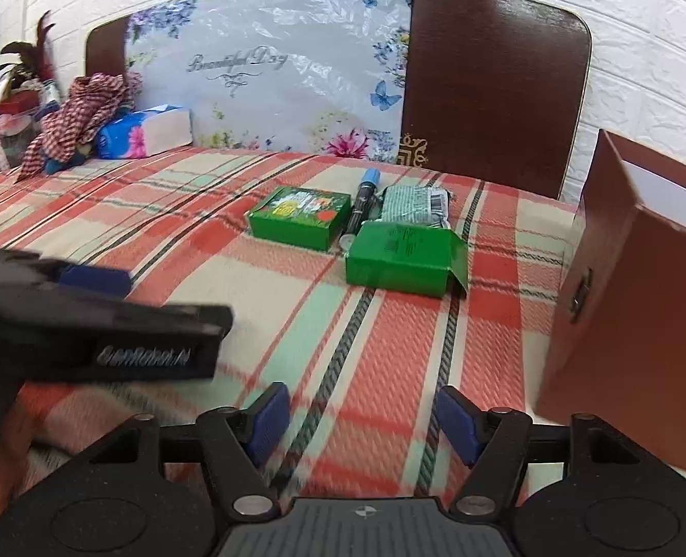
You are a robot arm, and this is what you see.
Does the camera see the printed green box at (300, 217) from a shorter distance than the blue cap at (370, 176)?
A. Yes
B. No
A

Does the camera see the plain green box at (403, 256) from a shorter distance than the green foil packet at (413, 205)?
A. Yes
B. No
A

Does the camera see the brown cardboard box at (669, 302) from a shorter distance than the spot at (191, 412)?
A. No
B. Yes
B

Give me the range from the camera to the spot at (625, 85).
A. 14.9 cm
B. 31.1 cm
B

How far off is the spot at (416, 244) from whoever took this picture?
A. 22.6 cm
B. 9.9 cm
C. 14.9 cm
A

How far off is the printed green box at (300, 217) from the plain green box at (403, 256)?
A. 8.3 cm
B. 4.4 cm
A

